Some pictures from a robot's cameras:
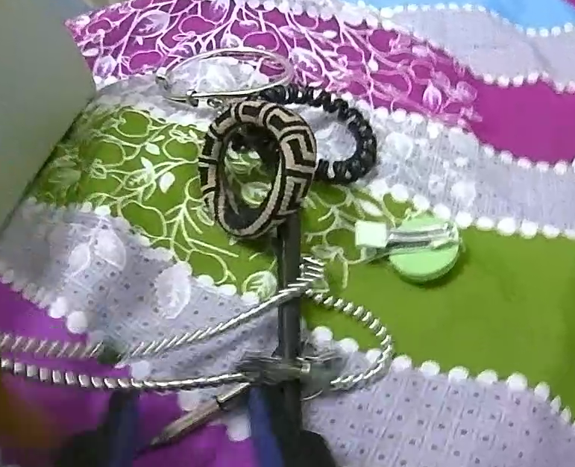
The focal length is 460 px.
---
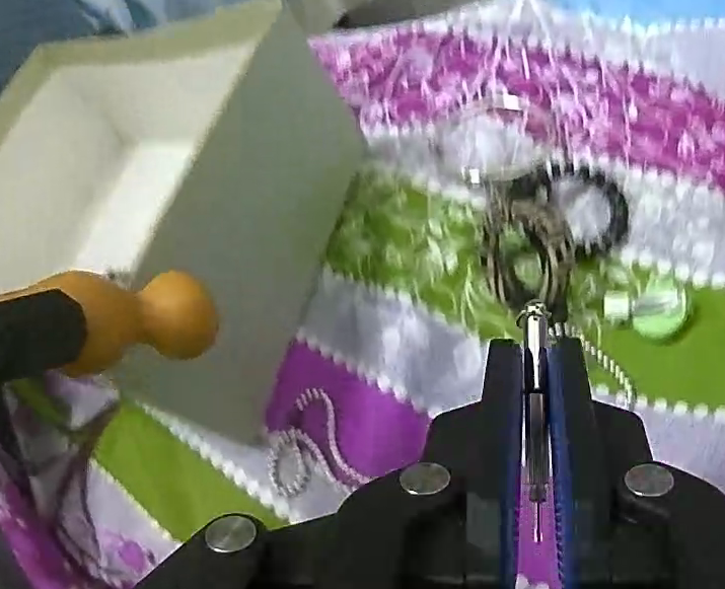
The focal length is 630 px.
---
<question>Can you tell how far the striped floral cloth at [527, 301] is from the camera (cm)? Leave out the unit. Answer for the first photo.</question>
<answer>13.2</answer>
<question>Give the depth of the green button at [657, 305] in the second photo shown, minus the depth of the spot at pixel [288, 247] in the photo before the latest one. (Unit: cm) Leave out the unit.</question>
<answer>9.4</answer>
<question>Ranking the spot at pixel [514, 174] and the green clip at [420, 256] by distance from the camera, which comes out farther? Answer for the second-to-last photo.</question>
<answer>spot at pixel [514, 174]</answer>
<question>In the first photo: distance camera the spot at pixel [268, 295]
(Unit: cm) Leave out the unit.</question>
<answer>14.6</answer>
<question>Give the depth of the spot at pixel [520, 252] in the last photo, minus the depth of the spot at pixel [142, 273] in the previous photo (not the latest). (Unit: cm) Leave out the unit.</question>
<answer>14.0</answer>
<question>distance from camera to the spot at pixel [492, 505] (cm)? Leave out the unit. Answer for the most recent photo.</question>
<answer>7.9</answer>
